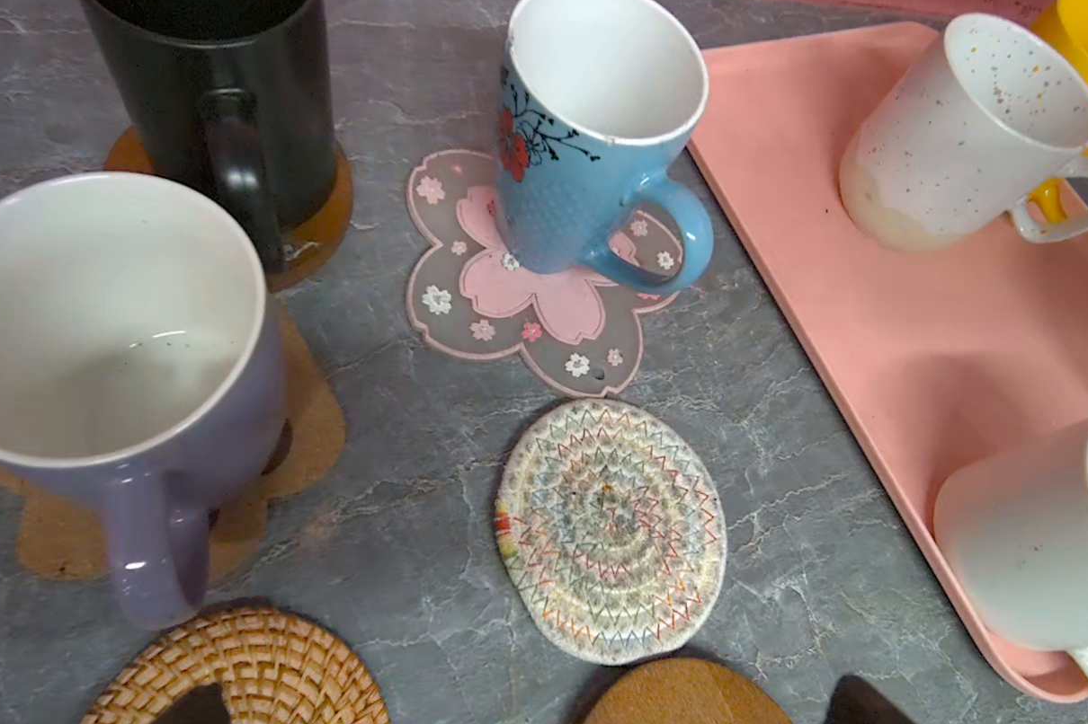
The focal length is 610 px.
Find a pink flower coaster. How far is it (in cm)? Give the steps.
Pixel: (487, 311)
Endpoints: (409, 210), (630, 381)
Span in pixels = sqrt((630 - 409)^2 + (381 - 210)^2) = 279 px
Real span ≈ 13.8 cm
Distance from the camera = focal length * real span / span in pixels = 610 * 13.8 / 279 = 30.2 cm
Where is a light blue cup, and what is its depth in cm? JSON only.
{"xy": [601, 60], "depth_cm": 27.1}
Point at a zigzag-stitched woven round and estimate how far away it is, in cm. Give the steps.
Pixel: (607, 498)
Endpoints: (505, 564), (717, 494)
Span in pixels = sqrt((717 - 505)^2 + (564 - 494)^2) = 223 px
Real span ≈ 10.2 cm
Distance from the camera = focal length * real span / span in pixels = 610 * 10.2 / 223 = 27.9 cm
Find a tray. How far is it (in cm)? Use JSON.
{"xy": [973, 344], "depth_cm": 35.9}
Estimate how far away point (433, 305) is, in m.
0.29
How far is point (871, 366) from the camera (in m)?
0.34
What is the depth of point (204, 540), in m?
0.21
